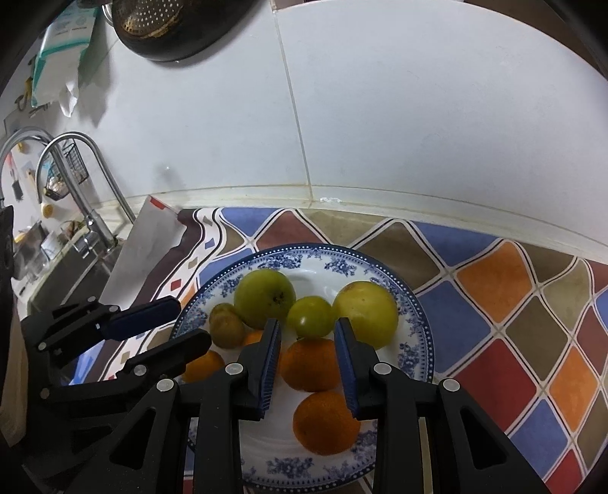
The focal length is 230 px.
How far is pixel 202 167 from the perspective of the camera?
0.268m

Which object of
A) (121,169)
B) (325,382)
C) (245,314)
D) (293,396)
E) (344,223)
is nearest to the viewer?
(325,382)

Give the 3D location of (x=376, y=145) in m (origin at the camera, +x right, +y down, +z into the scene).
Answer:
(0.059, -0.100, 0.179)

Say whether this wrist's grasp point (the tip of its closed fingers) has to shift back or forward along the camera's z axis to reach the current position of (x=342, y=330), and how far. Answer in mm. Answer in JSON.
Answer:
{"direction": "back", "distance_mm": 25}

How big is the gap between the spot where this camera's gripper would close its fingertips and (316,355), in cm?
1.8

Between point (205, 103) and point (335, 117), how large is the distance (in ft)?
0.478

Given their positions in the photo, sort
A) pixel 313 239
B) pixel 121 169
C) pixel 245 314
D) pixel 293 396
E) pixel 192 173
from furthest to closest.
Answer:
pixel 121 169
pixel 192 173
pixel 313 239
pixel 245 314
pixel 293 396

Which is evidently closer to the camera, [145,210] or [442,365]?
[442,365]

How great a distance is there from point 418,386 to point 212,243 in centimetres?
28.9

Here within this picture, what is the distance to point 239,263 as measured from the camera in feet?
0.783

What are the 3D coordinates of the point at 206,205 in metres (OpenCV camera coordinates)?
(-0.136, -0.075, 0.290)

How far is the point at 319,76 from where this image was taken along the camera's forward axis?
148 millimetres

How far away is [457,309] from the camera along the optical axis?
17.0 centimetres

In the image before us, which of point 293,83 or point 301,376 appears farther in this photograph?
point 293,83

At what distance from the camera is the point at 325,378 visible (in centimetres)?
12.3

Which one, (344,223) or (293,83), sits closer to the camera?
(293,83)

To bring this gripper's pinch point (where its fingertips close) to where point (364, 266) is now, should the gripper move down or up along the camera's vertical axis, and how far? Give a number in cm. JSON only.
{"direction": "up", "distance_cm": 3.1}

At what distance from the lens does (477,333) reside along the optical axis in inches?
5.89

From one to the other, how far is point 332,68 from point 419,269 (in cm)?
19.1

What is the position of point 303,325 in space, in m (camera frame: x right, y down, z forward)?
(-0.002, 0.036, 0.130)

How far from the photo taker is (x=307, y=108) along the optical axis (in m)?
0.175

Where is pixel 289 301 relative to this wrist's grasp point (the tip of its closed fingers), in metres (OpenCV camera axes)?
(-0.015, -0.006, 0.049)

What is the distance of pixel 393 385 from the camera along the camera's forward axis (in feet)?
0.222

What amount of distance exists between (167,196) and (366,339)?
37.6 cm

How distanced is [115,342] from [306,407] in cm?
24.9

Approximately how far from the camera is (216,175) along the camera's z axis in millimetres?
270

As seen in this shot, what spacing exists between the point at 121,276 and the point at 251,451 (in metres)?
0.263
